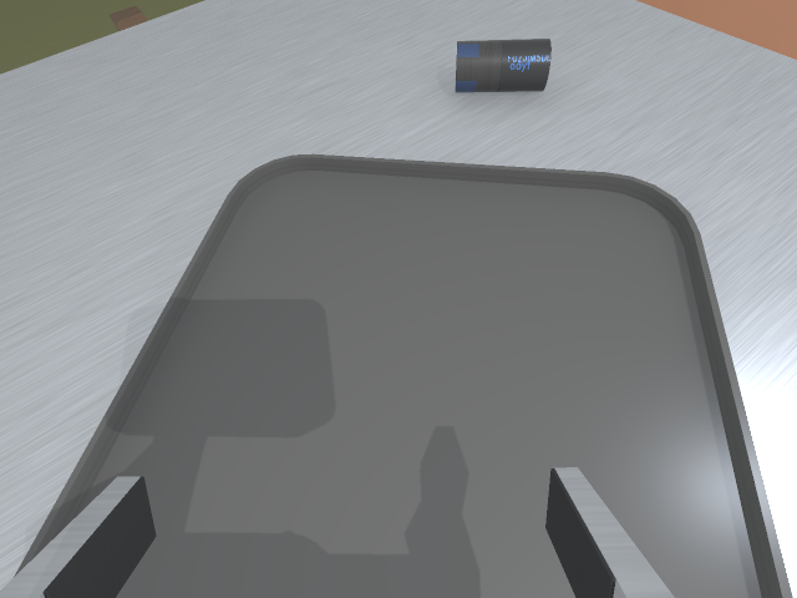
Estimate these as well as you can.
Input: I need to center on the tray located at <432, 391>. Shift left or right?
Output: right
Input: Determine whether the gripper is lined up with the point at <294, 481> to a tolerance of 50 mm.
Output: yes
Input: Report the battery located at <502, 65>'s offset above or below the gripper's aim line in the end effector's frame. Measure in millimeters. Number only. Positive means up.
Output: +122
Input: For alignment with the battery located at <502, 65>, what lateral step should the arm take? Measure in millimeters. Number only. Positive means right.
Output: +68
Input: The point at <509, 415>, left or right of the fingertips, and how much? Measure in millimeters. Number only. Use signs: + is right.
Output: +48
